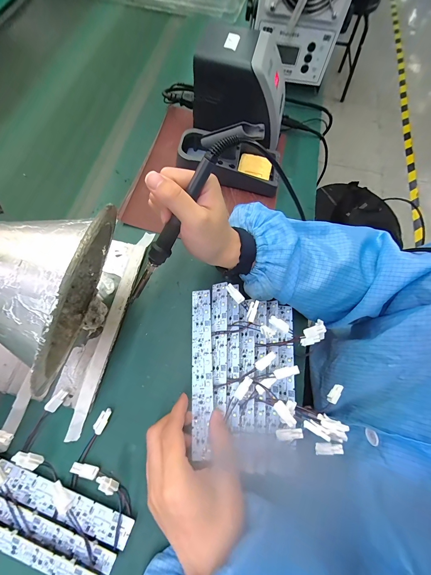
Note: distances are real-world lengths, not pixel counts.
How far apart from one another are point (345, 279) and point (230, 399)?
0.663ft

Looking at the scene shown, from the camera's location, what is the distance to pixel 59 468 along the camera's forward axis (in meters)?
0.264

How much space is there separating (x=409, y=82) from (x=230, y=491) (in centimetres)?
278.7

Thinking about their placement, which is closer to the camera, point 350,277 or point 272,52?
point 350,277

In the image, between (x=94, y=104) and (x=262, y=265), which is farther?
(x=94, y=104)

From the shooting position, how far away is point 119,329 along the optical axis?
0.325 m

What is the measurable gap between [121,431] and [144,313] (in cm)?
13.9

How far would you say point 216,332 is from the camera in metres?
0.321

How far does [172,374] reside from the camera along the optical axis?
313 mm

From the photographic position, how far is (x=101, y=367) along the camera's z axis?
1.000 ft

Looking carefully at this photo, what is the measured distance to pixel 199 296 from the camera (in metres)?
0.340

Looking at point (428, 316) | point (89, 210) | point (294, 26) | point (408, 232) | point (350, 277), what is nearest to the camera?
point (428, 316)

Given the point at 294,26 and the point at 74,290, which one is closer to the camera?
the point at 74,290

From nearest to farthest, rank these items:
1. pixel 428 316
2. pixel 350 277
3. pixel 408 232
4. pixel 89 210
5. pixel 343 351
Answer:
pixel 428 316, pixel 350 277, pixel 343 351, pixel 89 210, pixel 408 232

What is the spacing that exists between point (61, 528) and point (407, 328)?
0.403 meters

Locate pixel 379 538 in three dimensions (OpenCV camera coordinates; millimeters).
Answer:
(177, 270, 272)

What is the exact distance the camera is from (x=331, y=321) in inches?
14.18

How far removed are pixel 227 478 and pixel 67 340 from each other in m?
0.215

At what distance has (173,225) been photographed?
0.251m

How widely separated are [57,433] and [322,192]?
90.6cm

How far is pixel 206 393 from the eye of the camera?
286 millimetres

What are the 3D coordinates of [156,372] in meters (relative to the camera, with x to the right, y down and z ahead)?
(-0.073, 0.106, 0.312)

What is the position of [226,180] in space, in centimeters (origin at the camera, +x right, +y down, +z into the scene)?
(1.8, -17.7, 41.5)
